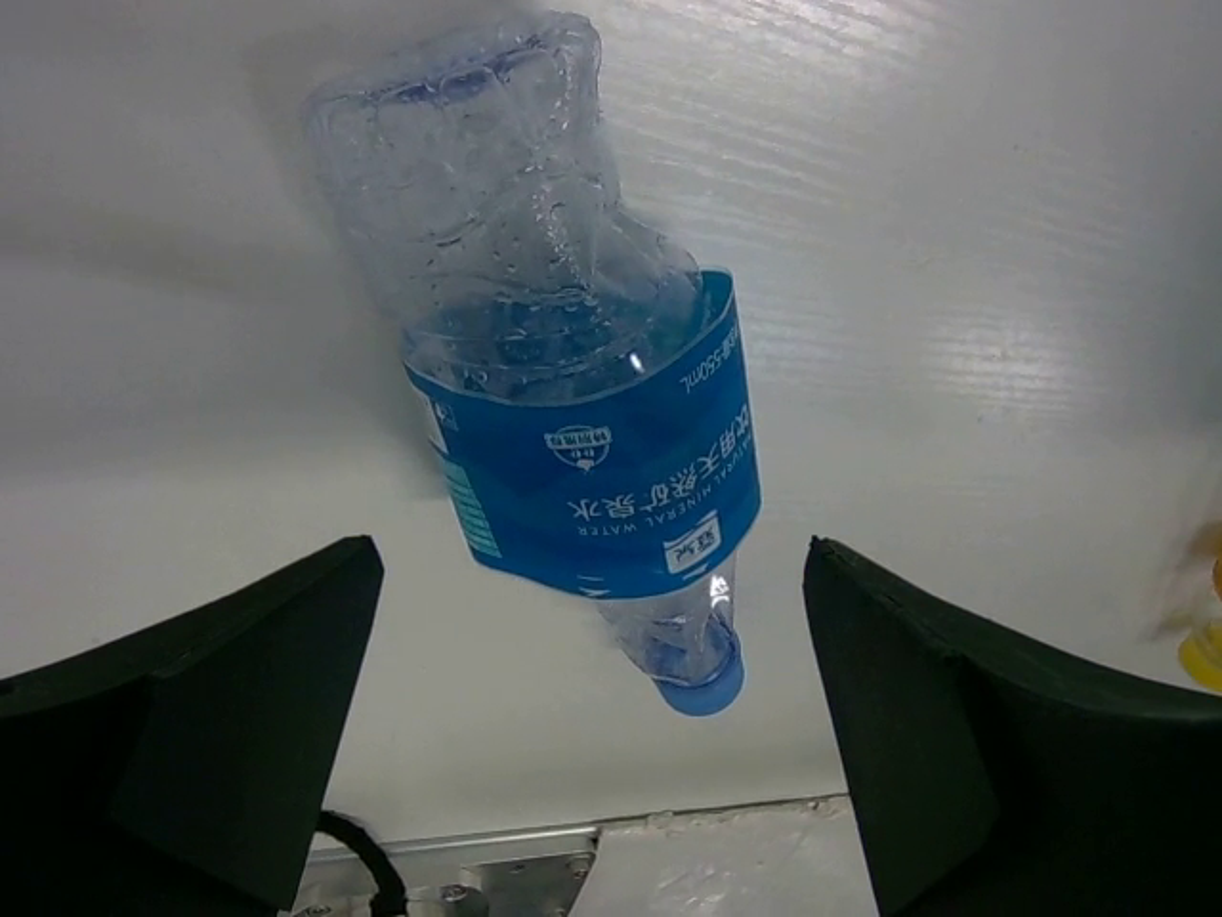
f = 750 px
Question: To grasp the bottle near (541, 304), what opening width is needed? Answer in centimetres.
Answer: 7.4

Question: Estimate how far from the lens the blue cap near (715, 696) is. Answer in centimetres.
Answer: 25.6

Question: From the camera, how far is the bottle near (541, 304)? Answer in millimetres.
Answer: 134

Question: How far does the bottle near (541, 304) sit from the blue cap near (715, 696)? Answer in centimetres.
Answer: 17.0

